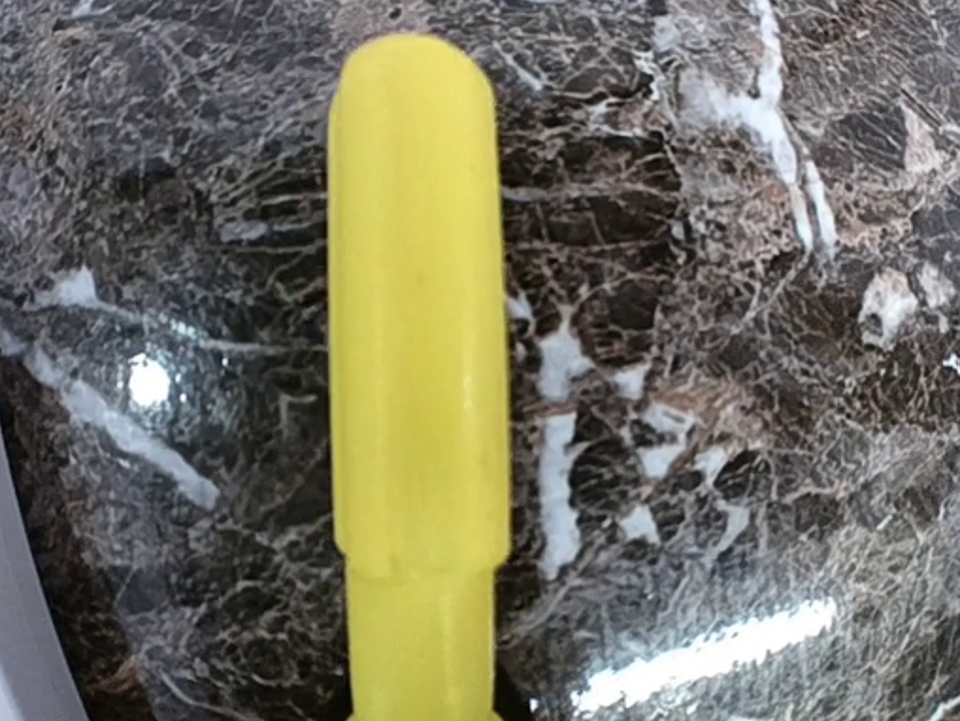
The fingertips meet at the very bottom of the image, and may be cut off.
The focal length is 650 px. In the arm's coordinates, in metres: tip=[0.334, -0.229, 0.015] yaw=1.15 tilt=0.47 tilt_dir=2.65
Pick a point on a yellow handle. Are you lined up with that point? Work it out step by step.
Yellow handle: pixel (419, 418)
Where the gripper would land: (425, 681)
Offset right in the picture ≈ -0.002 m
Offset up in the picture ≈ 0.046 m
Picture right, in the arm's axes = (cos(yaw), sin(yaw)) = (cos(1.15), sin(1.15)) = (0.408, 0.913)
Picture up, in the arm's axes = (-sin(yaw), cos(yaw)) = (-0.913, 0.408)
Move = offset right × picture right + offset up × picture up = -0.002 × (0.408, 0.913) + 0.046 × (-0.913, 0.408) = (-0.043, 0.017) m
Target = tip + move = (0.334, -0.229) + (-0.043, 0.017) = (0.291, -0.212) m
Distance to move = √((-0.043)² + 0.017²) = 0.046 m
Lined up (within 0.02 m)? 0.046 ≥ 0.02, so no
